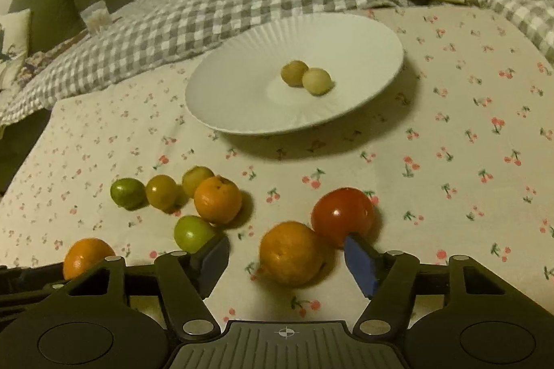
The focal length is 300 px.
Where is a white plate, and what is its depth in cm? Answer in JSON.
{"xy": [236, 92], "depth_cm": 30.1}
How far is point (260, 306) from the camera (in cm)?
16.6
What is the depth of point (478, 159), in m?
0.189
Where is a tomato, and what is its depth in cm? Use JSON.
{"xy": [344, 211], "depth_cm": 16.5}
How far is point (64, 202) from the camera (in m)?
0.291
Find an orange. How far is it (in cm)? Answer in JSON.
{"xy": [218, 196], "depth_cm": 20.3}
